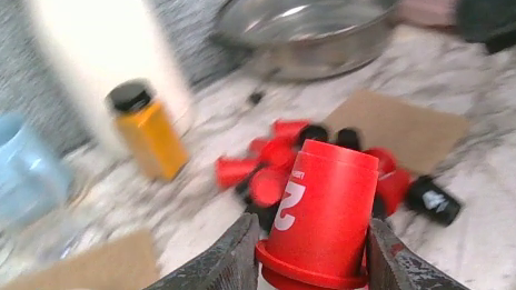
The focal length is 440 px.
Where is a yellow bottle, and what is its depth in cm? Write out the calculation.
Pixel: (146, 128)
Edges: (121, 85), (174, 176)
Size in the image = sqrt((174 - 121)**2 + (176 - 85)**2) = 105 px
True size ~ 11.0 cm
Depth = focal length * true size / size in the image = 440 * 11.0 / 105 = 46.1 cm
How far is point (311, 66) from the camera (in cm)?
57.0
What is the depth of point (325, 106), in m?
0.55
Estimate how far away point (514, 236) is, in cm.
35.9
